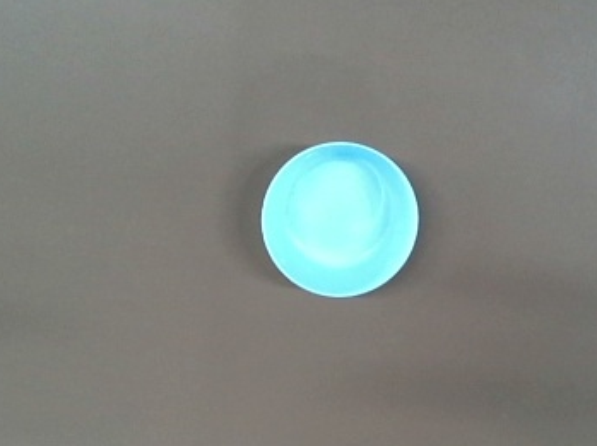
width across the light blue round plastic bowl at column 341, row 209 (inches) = 4.8
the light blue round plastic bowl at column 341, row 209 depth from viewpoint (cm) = 54.4
